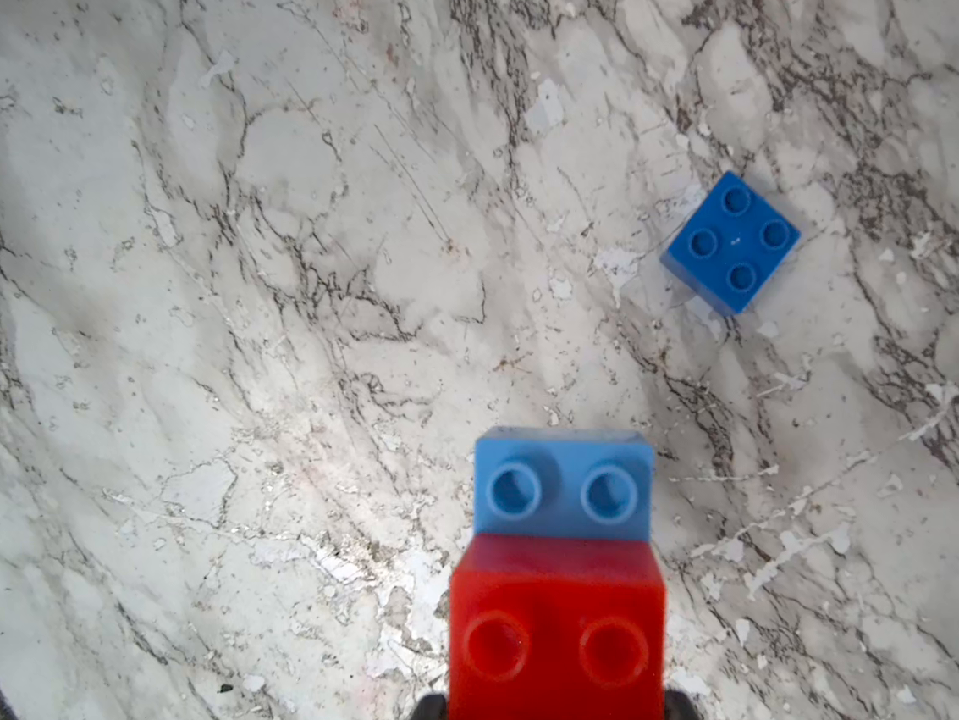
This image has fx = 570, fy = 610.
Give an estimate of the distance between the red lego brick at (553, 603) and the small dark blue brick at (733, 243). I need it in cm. Around 14.6 centimeters.
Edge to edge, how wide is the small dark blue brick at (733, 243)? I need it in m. roughly 0.032 meters
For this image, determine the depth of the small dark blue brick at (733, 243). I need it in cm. 18.7 centimeters or so.
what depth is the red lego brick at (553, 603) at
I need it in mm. Approximately 78 millimeters.
